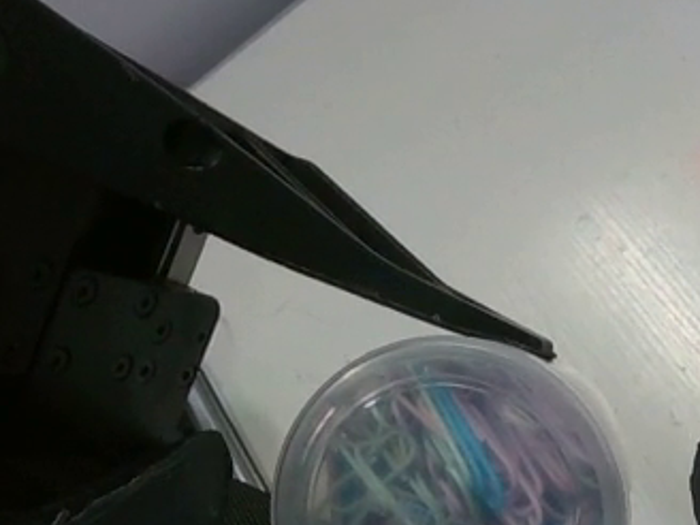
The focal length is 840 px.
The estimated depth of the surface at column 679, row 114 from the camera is 53.2 centimeters.
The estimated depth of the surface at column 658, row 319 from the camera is 49.5 centimeters.
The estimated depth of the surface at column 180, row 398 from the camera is 20.4 centimeters.
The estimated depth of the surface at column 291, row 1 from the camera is 73.8 centimeters.
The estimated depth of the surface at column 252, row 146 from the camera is 17.8 centimeters.
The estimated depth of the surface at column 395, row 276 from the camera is 15.6 centimeters.
